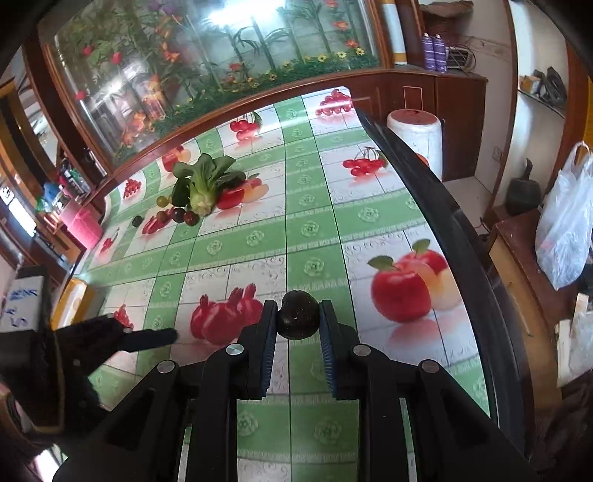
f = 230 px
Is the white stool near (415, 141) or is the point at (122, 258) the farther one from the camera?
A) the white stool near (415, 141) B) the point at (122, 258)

A)

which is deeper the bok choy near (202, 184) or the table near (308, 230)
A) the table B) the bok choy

B)

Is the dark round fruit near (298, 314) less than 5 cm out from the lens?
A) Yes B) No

B)

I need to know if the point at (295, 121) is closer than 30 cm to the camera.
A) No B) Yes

A)

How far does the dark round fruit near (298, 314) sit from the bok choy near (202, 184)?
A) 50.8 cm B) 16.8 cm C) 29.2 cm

C)

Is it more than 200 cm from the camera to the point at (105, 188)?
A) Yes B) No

B)

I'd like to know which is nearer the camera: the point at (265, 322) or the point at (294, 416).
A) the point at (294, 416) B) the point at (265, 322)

B)

